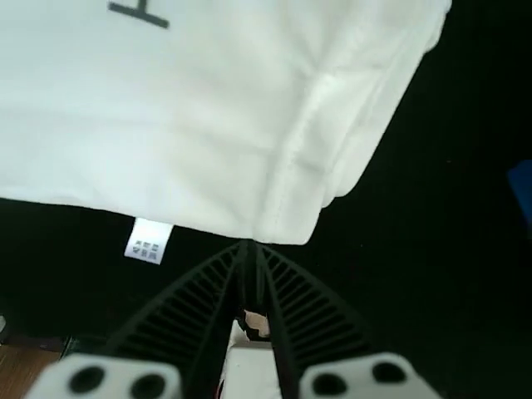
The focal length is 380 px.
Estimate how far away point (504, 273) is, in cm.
21.0
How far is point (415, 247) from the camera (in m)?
0.200
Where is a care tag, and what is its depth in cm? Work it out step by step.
Pixel: (145, 248)
Edges: (130, 234), (165, 246)
Size in pixels = sqrt((165 - 130)**2 + (246 - 234)**2) = 37 px
True size ~ 2.0 cm
Depth = focal length * true size / size in pixels = 380 * 2.0 / 37 = 20.5 cm
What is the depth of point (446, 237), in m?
0.194
